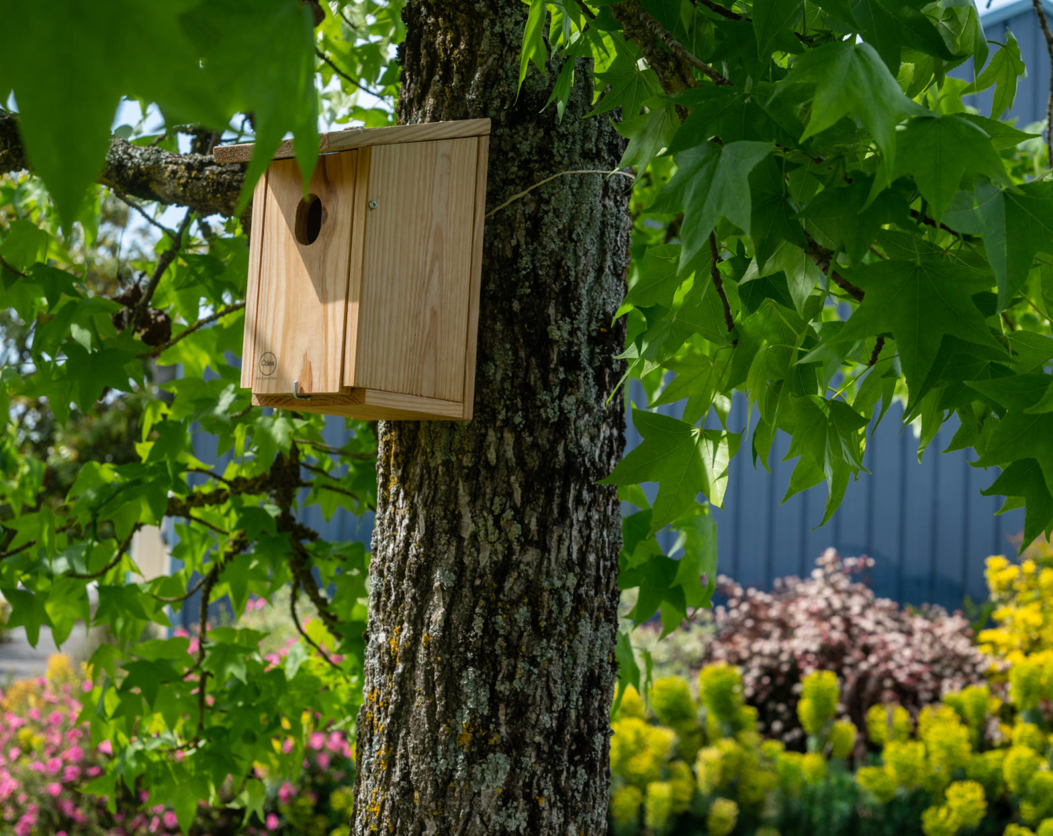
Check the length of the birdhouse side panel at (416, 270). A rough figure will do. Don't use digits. nine inches
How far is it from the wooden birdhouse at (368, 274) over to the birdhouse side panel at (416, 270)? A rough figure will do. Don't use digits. two inches
